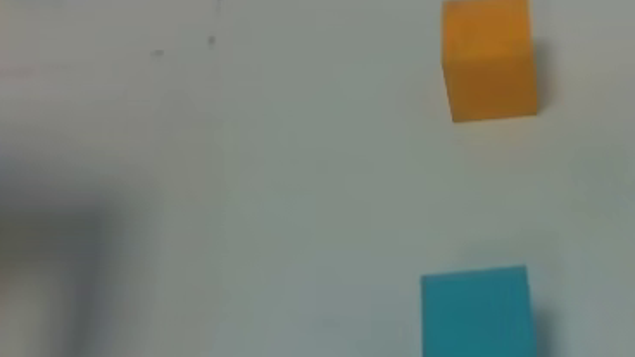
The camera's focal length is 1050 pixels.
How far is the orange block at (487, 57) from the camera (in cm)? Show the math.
Actual span ≈ 4.0 cm
Edge pixels: (442, 62), (533, 52)
Span in pixels = √((533 − 442)² + (62 − 52)²) = 92 px
Depth = focal length × actual span ÷ span in pixels = 1050 × 4.0 ÷ 92 = 45.7 cm
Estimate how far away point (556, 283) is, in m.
0.43
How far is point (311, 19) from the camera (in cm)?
55.8
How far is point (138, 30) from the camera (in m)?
0.57
